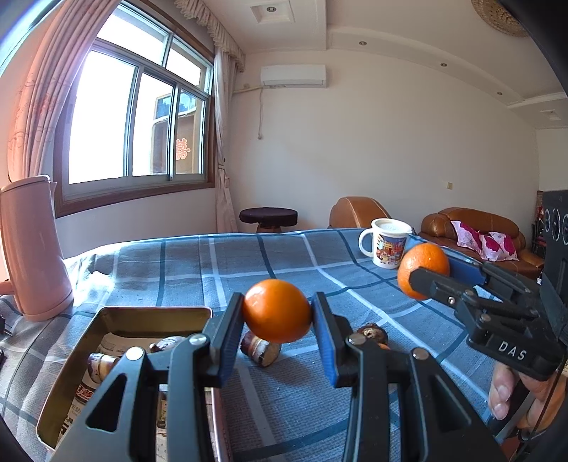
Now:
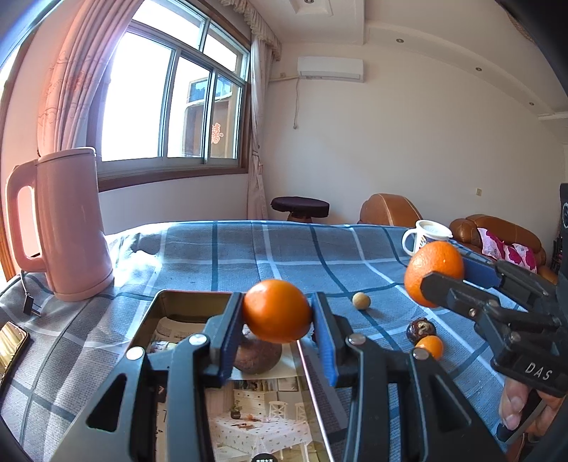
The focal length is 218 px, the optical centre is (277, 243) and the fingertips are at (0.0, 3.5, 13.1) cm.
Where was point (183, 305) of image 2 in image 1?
[127, 321]
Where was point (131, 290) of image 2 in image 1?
[85, 309]
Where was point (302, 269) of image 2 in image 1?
[247, 280]
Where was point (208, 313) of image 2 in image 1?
[151, 328]
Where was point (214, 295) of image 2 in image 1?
[157, 310]
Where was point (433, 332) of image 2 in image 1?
[384, 339]
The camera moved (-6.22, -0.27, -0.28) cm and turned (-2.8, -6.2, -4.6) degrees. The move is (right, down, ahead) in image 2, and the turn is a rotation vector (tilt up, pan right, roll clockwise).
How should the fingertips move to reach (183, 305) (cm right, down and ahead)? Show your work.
Match in image 1: (127, 321)
Lens distortion: too large to triangulate
Depth: about 23.4 cm
Right of the camera: about -11.2 cm
Down from the camera: about 7.3 cm
From the fingertips = (right, down, depth) - fingertips = (-11.2, 7.3, 23.4) - (0.0, 3.5, 13.1) = (-11.2, 3.8, 10.3) cm
Between the fingers? no
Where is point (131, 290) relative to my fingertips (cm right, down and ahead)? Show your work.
Match in image 1: (85, 309)
Lens distortion: too large to triangulate
Depth: about 27.2 cm
Right of the camera: about -22.4 cm
Down from the camera: about 7.1 cm
From the fingertips = (right, down, depth) - fingertips = (-22.4, 7.1, 27.2) - (0.0, 3.5, 13.1) = (-22.4, 3.6, 14.1) cm
Between the fingers? no
